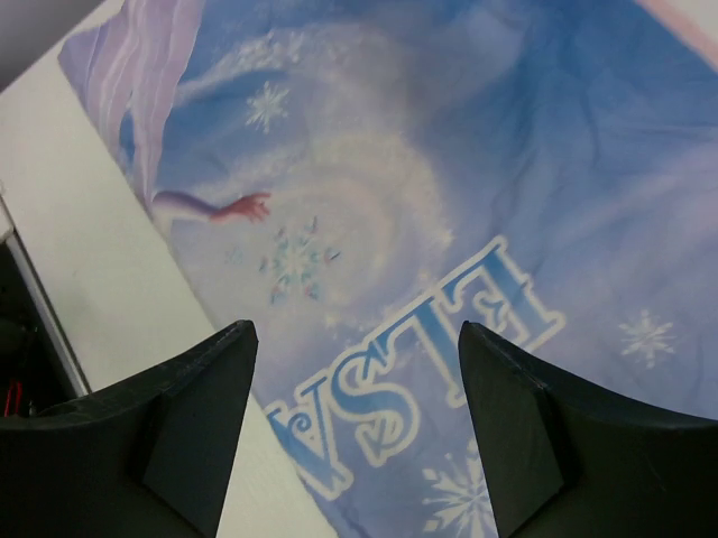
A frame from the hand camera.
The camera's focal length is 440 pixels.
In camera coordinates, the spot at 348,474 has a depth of 30.9 centimeters.
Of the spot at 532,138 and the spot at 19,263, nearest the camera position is the spot at 532,138.
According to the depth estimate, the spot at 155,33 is 41.0 centimeters from the camera.
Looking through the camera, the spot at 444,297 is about 31.1 centimeters away.
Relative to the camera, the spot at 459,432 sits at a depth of 29.6 centimeters.
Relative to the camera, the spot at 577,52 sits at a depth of 31.6 centimeters.
